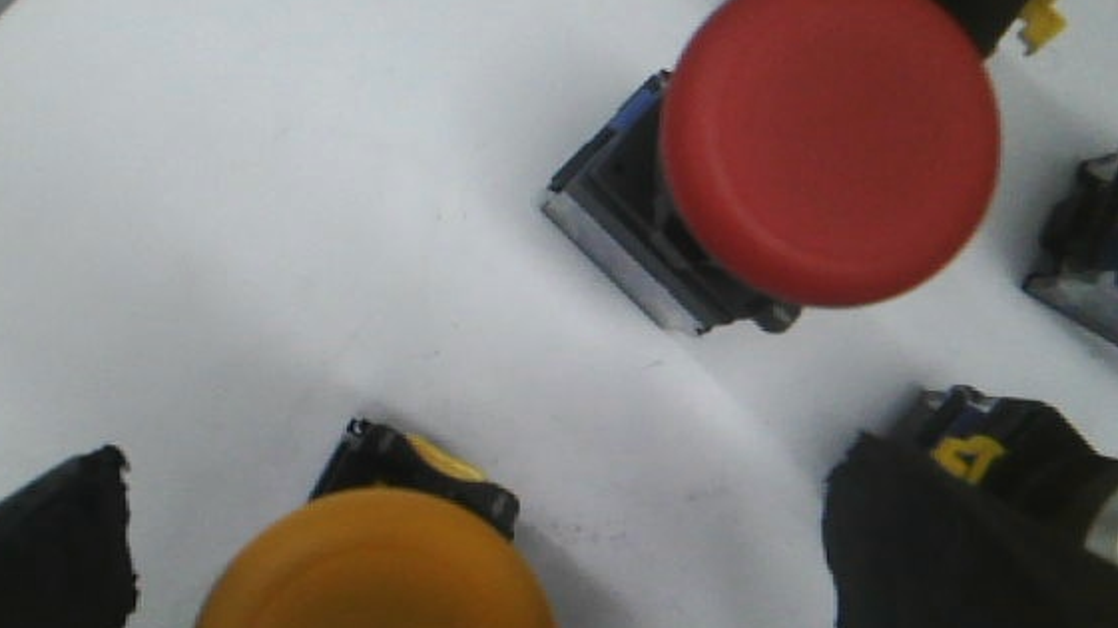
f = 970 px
The red button — how wide is it in reality (cm)? -> approx. 3.7 centimeters
